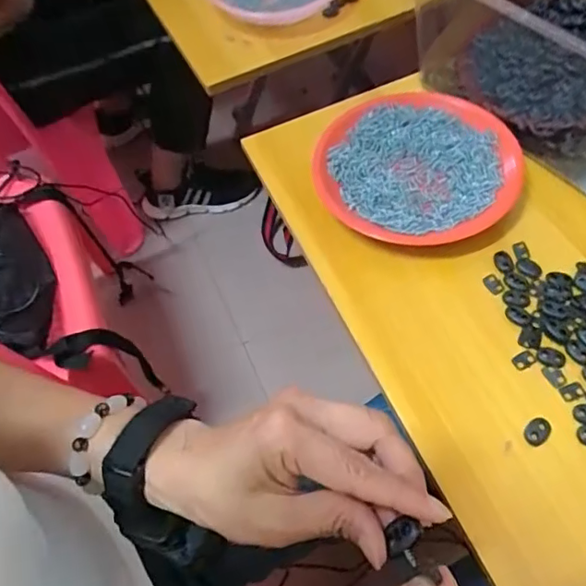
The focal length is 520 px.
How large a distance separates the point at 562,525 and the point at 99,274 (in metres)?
0.947

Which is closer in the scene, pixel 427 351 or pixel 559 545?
pixel 559 545

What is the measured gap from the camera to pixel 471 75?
55.4 cm

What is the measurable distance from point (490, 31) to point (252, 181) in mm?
624

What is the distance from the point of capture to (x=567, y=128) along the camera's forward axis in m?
0.467

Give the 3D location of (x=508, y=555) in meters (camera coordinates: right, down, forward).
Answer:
(0.144, 0.173, 0.345)

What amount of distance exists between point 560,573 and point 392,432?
0.618ft

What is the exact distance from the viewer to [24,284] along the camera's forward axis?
0.718m

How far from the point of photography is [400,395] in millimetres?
401

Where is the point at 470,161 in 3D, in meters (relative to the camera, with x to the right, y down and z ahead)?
(0.175, -0.130, 0.496)

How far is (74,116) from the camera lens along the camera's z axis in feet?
2.866

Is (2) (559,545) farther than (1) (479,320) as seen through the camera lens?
No

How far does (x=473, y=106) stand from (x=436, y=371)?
0.289 metres

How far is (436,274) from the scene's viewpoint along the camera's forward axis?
45.5 centimetres

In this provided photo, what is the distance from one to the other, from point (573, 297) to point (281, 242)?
76.1 cm

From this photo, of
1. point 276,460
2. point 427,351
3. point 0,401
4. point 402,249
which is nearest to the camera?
point 276,460

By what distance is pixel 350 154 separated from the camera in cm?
51.7

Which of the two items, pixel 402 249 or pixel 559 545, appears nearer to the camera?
pixel 559 545

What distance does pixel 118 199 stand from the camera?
931mm

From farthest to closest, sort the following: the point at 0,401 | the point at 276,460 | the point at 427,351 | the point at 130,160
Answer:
the point at 130,160 → the point at 427,351 → the point at 0,401 → the point at 276,460

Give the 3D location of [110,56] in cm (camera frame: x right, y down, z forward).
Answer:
(-27.4, -36.0, 80.1)

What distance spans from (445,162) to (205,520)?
389mm

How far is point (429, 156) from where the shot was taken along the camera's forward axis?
51.2 cm
